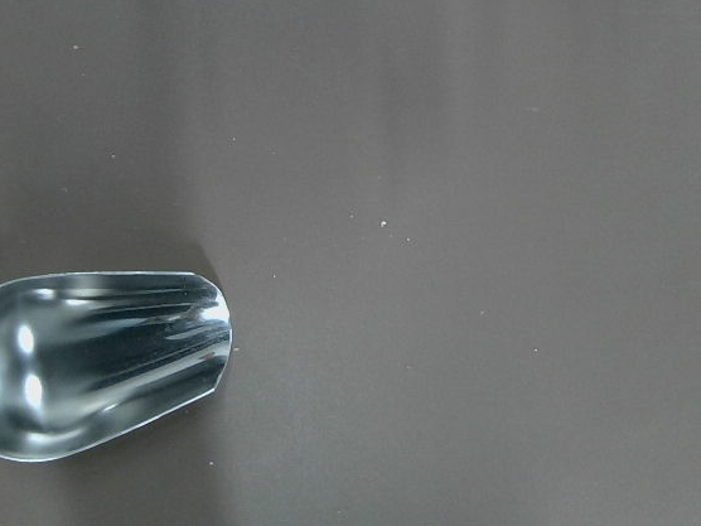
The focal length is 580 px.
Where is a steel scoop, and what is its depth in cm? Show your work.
Location: (85, 360)
Edge pixels: (73, 273), (98, 444)
Span in the image = √((98 - 73)² + (444 - 273)²) = 173 px
True span ≈ 9.3 cm
Distance = focal length × true span / span in the image = 580 × 9.3 / 173 = 31.2 cm
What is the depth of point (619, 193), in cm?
34.1
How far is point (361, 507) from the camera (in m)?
0.35
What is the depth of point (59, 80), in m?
0.33
